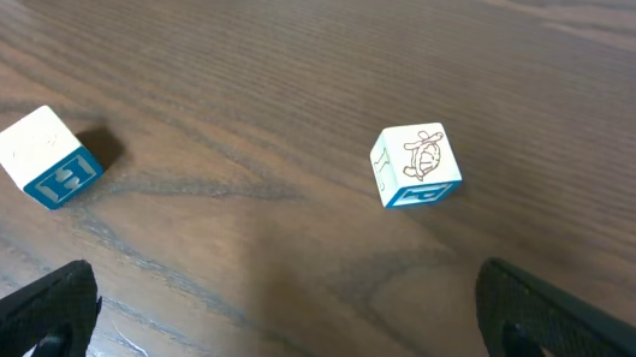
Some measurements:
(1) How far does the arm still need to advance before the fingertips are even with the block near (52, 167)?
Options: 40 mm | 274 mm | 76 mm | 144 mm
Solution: 76 mm
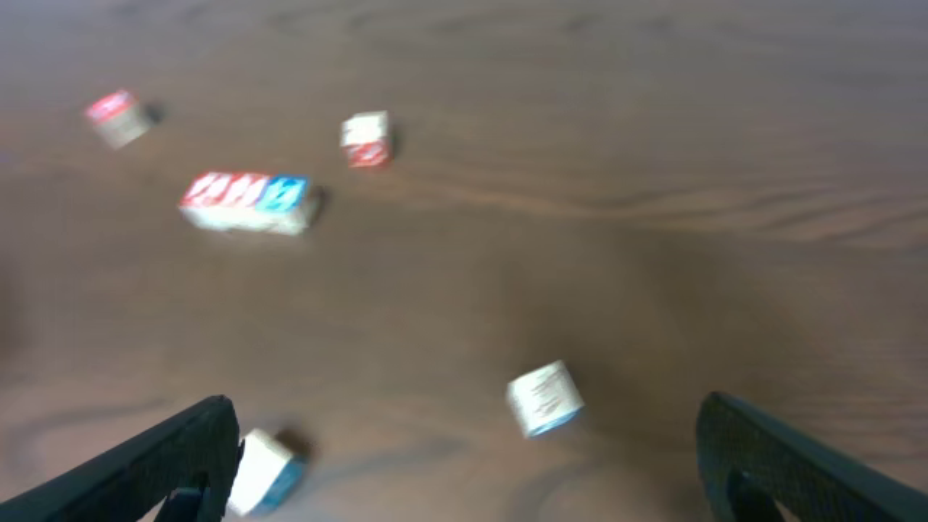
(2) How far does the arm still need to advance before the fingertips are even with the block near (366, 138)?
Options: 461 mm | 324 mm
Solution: 324 mm
